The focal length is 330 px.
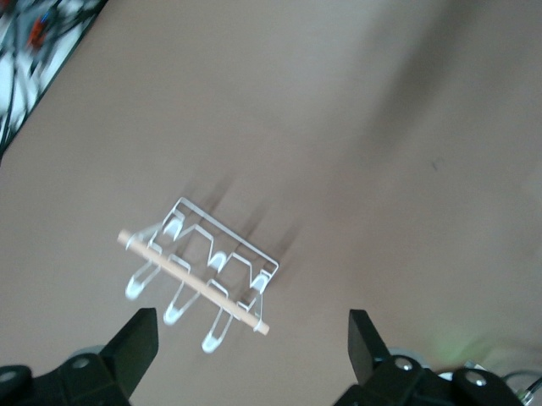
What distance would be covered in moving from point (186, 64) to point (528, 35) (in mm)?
662

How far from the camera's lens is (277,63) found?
61.6cm

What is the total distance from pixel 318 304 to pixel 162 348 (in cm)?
31.9

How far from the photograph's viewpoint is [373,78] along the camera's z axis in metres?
0.63

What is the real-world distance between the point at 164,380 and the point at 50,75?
619mm

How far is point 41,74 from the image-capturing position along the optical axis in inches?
23.41

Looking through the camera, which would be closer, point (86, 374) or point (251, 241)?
point (86, 374)

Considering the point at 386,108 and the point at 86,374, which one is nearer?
the point at 86,374

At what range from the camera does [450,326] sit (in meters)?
0.67

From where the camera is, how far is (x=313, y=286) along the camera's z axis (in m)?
0.65

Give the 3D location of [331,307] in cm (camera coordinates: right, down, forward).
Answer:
(11.6, 20.1, 65.4)

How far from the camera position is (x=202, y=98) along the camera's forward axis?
0.61 metres

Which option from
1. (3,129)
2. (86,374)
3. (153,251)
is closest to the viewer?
(86,374)

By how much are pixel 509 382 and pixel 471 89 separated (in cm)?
61.3

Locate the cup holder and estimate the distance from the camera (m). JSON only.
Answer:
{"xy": [207, 263], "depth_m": 0.635}

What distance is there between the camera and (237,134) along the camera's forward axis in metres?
0.62

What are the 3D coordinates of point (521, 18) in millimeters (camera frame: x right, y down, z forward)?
(480, -366, 634)

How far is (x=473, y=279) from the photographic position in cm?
66.7
